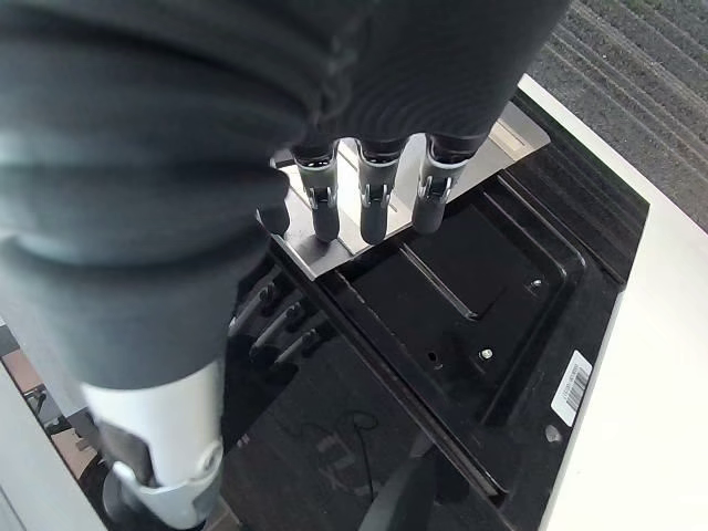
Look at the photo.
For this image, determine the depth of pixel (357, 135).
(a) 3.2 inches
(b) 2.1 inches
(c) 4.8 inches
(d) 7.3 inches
a
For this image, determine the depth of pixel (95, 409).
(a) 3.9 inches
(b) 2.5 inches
b
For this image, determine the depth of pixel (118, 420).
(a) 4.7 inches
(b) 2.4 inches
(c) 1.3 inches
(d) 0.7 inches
b
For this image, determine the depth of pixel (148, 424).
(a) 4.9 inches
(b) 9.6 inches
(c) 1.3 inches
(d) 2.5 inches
d
